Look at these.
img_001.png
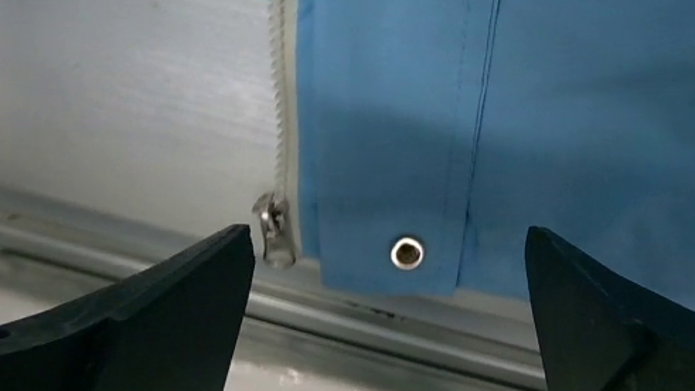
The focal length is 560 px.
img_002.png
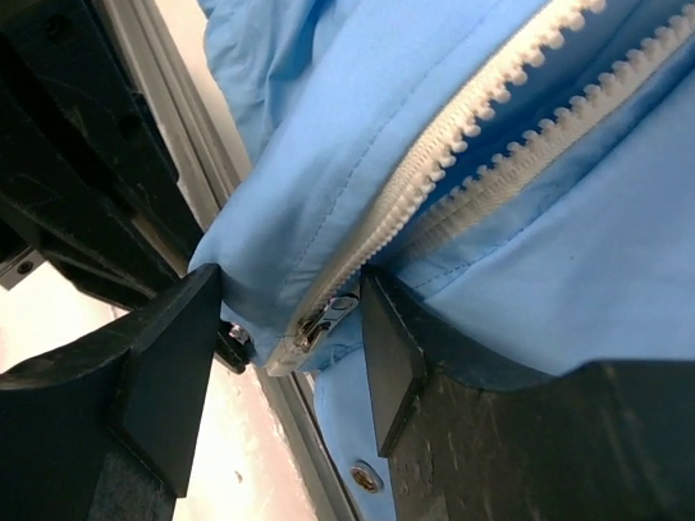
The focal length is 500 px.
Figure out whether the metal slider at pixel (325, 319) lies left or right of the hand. I'm going with right.
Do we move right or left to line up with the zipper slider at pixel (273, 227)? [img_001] It's left for the zipper slider at pixel (273, 227).
